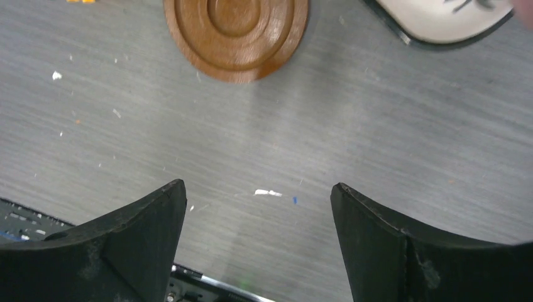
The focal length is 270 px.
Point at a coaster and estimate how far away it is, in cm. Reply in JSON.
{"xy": [237, 36], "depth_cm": 20.8}
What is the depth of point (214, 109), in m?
0.25
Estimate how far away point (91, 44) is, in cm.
23.8
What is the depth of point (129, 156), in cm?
28.5
